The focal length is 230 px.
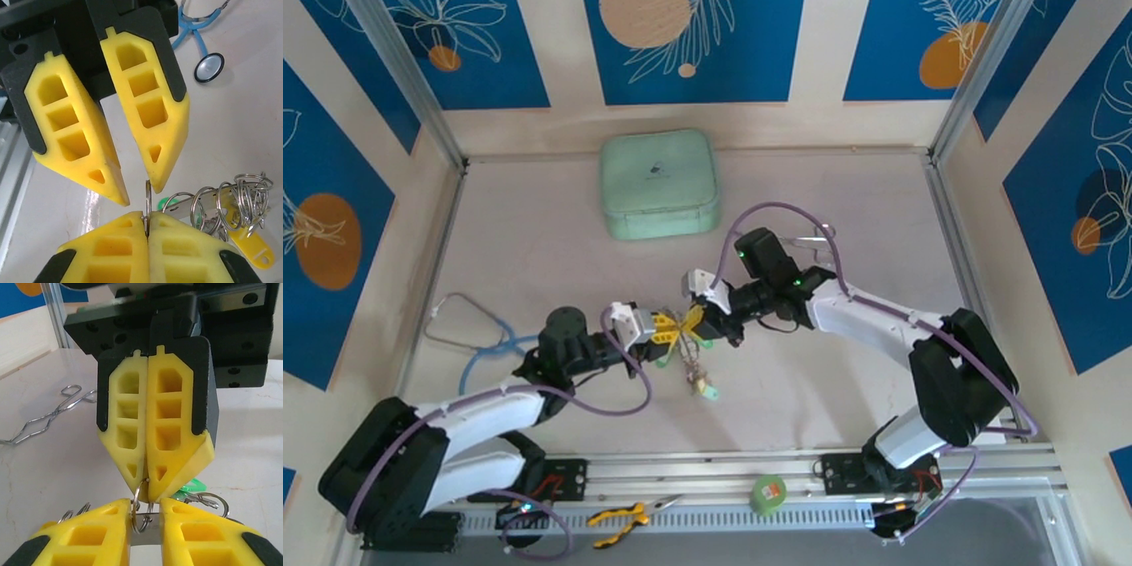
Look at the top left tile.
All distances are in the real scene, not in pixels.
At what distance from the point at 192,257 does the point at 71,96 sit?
0.230ft

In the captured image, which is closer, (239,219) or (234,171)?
(239,219)

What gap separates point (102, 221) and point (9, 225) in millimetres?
108

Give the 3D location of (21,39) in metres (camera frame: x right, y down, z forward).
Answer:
(-0.051, -0.043, 0.099)

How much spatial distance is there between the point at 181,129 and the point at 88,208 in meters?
0.194

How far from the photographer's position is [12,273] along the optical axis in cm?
22.9

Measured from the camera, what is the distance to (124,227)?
78mm

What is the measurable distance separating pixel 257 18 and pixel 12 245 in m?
0.478

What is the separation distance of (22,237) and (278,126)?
31.3 cm

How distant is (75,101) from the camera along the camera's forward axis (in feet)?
0.297

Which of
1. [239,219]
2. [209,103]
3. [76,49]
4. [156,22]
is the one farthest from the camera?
[209,103]

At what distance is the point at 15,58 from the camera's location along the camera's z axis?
0.096 m

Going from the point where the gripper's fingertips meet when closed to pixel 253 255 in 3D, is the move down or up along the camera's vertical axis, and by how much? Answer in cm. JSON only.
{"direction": "down", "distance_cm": 6.6}

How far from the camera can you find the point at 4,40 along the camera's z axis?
9.7cm

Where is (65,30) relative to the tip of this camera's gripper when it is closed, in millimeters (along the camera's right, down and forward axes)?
(-36, -83, 9)

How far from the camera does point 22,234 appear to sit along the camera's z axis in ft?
0.816

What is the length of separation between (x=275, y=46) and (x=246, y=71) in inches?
2.72

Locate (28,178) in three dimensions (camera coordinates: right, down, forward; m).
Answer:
(-0.139, 0.045, 0.286)

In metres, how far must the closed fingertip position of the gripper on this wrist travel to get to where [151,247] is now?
0.029

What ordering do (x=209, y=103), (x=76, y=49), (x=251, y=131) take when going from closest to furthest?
(x=76, y=49), (x=251, y=131), (x=209, y=103)

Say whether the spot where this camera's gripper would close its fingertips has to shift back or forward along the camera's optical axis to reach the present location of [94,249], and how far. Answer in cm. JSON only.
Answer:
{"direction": "back", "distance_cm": 2.8}

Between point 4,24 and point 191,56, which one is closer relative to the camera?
point 4,24

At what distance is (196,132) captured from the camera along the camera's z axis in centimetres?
28.1

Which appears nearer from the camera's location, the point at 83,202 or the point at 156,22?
the point at 156,22

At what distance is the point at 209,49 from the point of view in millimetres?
358

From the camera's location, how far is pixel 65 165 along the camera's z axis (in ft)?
0.291

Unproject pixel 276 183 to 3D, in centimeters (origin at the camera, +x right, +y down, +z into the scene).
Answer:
(13.8, 4.2, 23.3)
